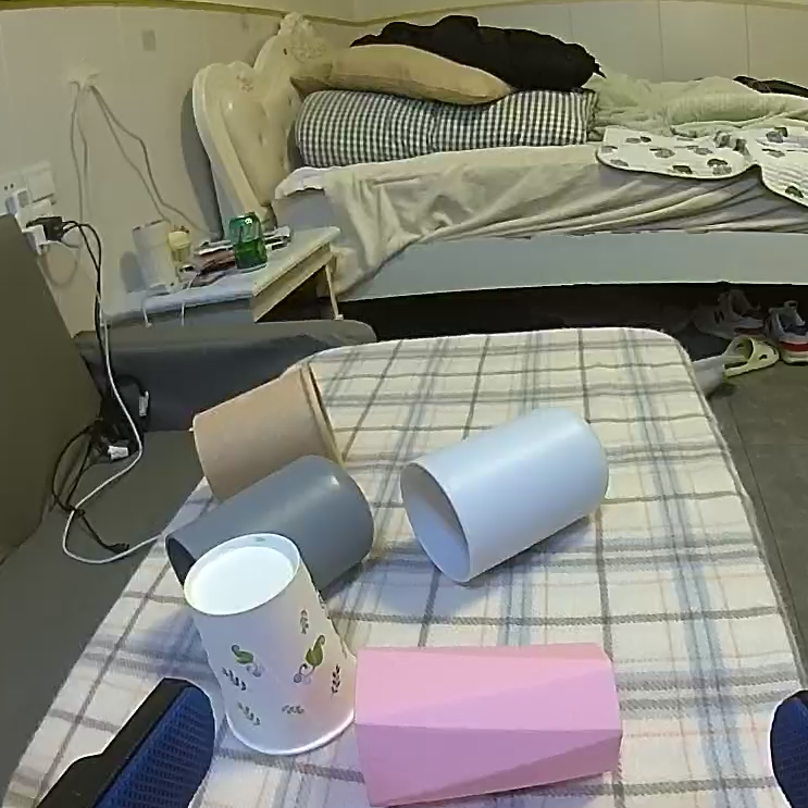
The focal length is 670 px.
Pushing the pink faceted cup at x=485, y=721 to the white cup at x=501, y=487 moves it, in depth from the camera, farther
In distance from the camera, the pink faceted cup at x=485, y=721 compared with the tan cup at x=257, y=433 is closer.
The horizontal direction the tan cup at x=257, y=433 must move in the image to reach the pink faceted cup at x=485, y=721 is right.
